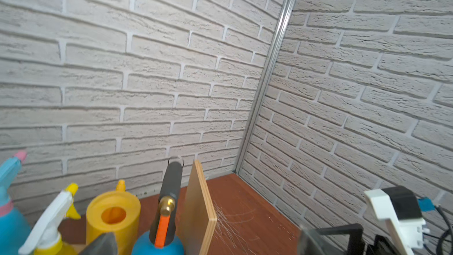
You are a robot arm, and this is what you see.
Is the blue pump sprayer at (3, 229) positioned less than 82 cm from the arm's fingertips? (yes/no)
yes
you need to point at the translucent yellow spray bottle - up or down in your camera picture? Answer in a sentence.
Judging by the wrist camera, the tool tip reaches alignment with the translucent yellow spray bottle by moving down.
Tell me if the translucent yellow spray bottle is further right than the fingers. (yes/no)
no
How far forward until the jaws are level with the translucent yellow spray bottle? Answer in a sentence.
Projected onto the approach axis, the distance from the fingertips to the translucent yellow spray bottle comes to 10.6 cm.
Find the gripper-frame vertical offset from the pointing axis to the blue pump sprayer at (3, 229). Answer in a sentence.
The TCP, moving up or down in the gripper frame to center on the blue pump sprayer at (3, 229), needs to go 17.1 cm down.
